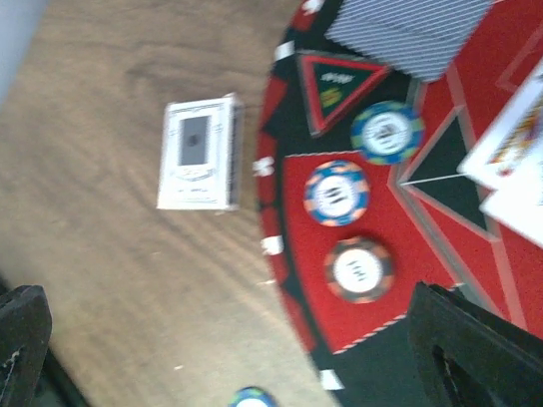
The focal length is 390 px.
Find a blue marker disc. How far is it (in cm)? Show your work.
Location: (388, 130)
Opposite edges: (364, 156), (411, 109)
Apparent size = sqrt((411 - 364)**2 + (156 - 109)**2) = 66 px
Actual size ~ 4.1 cm
Depth = focal length * actual size / apparent size = 390 * 4.1 / 66 = 24.2 cm
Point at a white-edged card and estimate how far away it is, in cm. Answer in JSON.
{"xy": [513, 133], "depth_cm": 22.1}
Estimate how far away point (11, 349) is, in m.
0.079
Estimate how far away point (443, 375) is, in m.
0.080
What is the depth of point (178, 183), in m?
0.320
